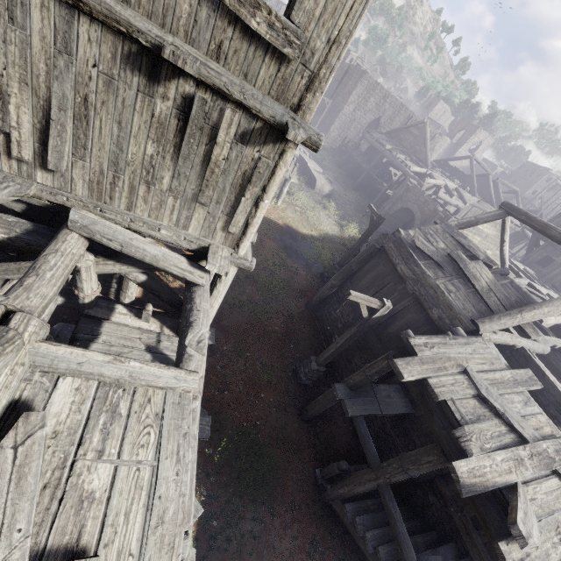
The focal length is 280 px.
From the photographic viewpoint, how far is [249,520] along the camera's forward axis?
7152mm

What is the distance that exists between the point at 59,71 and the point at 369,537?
420 inches

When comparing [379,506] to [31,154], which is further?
[379,506]

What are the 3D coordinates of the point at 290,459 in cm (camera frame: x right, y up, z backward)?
(31, -553, -866)

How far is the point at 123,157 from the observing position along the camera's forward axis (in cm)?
448

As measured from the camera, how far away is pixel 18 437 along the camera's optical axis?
2.58 meters

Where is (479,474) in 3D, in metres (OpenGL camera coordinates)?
(3.38, -3.31, -4.78)

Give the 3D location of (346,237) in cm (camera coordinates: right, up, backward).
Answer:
(522, 335, -2212)

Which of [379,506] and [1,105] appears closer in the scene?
[1,105]

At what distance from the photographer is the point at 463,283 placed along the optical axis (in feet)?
30.1

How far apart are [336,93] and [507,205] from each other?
3474 centimetres

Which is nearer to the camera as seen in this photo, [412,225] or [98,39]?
[98,39]

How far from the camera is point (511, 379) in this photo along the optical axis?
6699 millimetres

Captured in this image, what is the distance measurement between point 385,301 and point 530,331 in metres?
4.11

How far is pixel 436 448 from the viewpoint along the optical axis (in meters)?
6.00

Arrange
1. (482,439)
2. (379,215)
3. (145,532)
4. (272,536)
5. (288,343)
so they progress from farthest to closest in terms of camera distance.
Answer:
(379,215), (288,343), (272,536), (482,439), (145,532)

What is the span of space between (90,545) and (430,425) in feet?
20.4

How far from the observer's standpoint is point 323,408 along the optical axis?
29.9ft

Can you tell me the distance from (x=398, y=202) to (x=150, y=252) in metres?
24.2

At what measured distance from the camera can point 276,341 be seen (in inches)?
458

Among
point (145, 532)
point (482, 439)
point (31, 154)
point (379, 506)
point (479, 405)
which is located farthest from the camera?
point (379, 506)

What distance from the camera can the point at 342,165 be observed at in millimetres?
34312

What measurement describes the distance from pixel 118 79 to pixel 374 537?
10460mm
